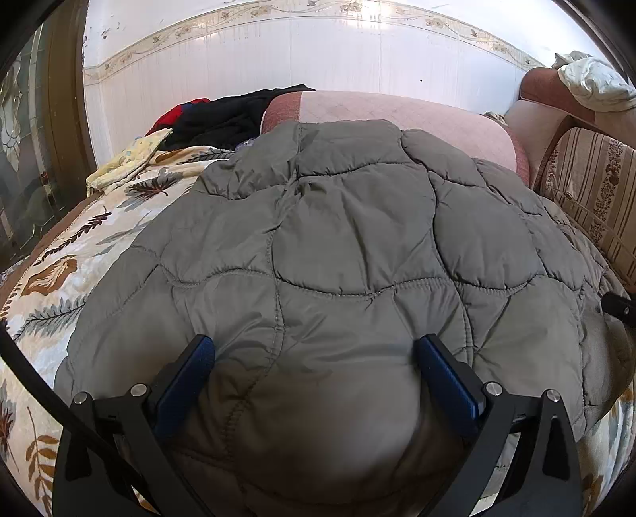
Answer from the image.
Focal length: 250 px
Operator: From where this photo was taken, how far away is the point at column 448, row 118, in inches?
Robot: 19.5 in.
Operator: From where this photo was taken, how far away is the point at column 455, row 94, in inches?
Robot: 24.5 in.
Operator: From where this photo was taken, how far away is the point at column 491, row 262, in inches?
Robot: 4.1 in.
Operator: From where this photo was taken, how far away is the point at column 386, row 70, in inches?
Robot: 23.8 in.
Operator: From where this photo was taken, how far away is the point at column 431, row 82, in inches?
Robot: 24.1 in.
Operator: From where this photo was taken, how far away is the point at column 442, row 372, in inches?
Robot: 3.0 in.
